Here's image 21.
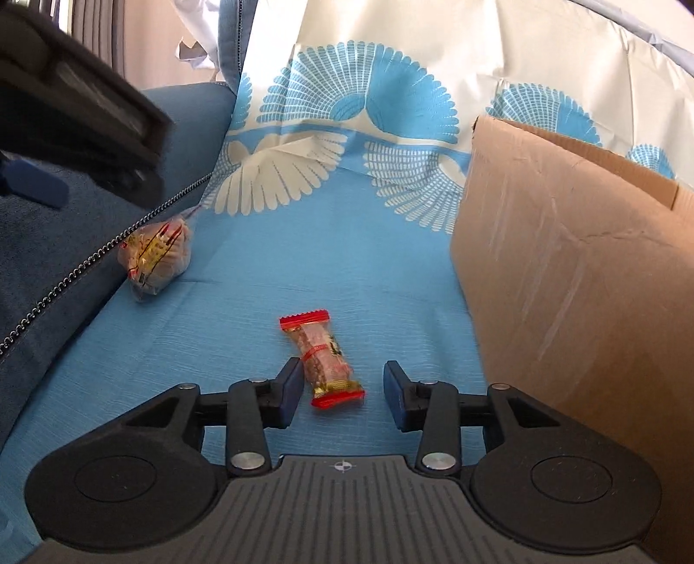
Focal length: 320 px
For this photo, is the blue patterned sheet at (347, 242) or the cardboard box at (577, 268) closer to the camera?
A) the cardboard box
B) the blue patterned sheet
A)
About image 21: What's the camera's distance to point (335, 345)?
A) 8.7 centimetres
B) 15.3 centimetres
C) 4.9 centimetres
B)
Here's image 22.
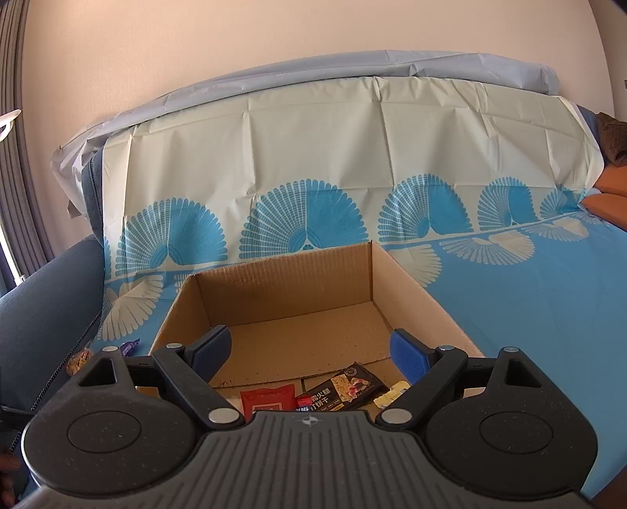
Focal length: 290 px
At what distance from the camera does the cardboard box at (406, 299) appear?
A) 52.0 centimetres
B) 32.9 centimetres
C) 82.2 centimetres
B)
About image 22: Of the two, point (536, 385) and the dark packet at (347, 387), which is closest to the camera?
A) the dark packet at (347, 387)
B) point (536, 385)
B)
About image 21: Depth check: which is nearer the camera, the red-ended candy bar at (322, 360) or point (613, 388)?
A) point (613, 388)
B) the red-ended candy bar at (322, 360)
A)
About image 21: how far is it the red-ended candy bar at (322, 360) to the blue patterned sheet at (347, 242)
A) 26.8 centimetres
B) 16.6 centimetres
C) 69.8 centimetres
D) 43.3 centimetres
B)
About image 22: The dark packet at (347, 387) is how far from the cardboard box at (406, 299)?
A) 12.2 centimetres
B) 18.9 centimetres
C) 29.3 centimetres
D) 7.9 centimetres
A)
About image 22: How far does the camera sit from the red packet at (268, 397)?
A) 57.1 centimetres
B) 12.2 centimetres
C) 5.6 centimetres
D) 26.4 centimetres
D)
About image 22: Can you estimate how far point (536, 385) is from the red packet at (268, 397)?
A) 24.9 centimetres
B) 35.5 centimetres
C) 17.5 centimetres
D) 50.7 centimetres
A)
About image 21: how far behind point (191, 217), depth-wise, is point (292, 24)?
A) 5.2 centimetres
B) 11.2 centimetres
A)
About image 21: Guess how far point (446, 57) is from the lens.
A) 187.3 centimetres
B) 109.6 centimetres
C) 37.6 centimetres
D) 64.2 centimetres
C)
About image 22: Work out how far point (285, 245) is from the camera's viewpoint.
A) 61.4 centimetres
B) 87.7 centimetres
A)
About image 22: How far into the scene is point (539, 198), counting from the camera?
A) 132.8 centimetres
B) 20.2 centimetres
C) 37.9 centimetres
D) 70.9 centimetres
D)
